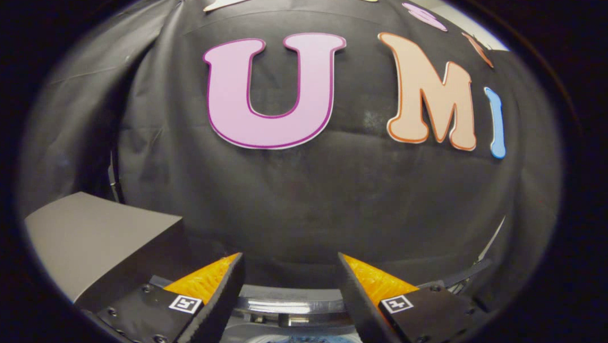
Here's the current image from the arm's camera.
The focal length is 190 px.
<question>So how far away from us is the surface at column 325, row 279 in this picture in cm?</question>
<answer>about 42.9cm</answer>
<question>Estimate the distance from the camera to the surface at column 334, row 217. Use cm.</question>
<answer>about 38.8cm</answer>
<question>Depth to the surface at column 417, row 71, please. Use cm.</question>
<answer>about 28.0cm</answer>
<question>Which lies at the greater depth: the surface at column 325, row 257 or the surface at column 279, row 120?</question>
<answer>the surface at column 325, row 257</answer>
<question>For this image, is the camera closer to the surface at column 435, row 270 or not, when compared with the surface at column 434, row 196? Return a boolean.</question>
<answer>false</answer>
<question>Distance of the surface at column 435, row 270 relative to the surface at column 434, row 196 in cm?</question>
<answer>about 34.4cm</answer>
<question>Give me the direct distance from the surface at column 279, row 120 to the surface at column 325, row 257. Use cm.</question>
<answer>about 37.4cm</answer>
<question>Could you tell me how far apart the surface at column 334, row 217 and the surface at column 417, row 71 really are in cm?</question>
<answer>about 41.5cm</answer>
